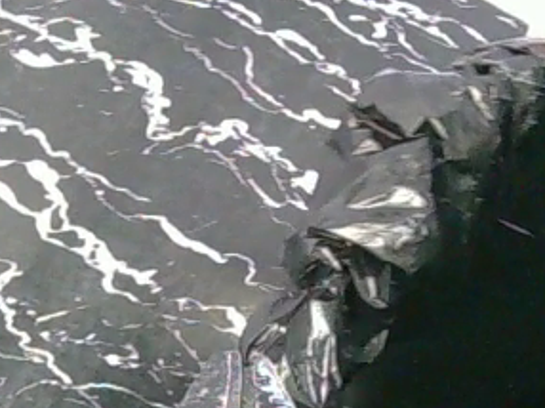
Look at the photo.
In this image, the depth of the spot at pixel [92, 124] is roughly 50.4 centimeters.
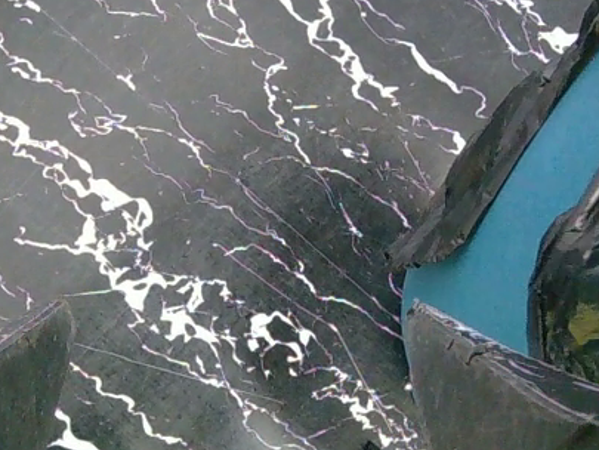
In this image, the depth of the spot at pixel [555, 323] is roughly 16.8 centimeters.
